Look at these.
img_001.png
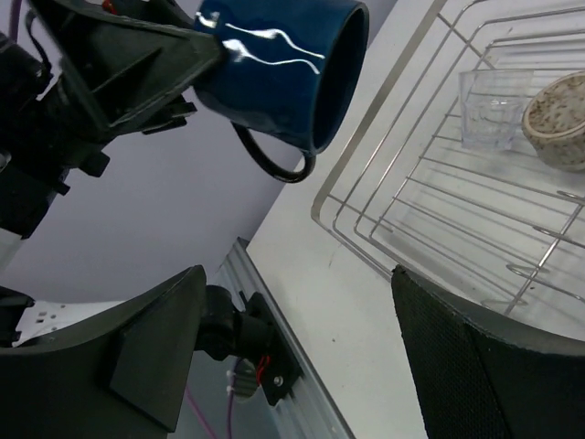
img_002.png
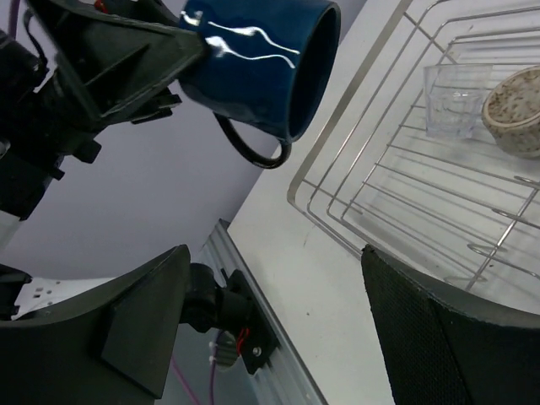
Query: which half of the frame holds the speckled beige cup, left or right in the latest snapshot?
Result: right
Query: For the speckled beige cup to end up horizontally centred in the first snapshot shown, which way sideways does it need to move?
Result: left
